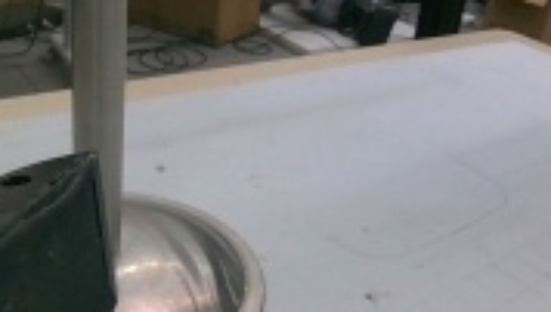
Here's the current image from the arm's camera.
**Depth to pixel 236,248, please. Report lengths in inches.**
Approximately 13.8 inches.

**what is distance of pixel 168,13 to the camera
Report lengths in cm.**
Depth: 253.4 centimetres.

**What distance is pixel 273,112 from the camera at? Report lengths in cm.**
It's about 50.6 centimetres away.

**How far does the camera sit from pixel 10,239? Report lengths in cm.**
The camera is 7.1 centimetres from pixel 10,239.

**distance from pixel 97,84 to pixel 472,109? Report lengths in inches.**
They're about 15.2 inches apart.

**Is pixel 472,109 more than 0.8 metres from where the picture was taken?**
No

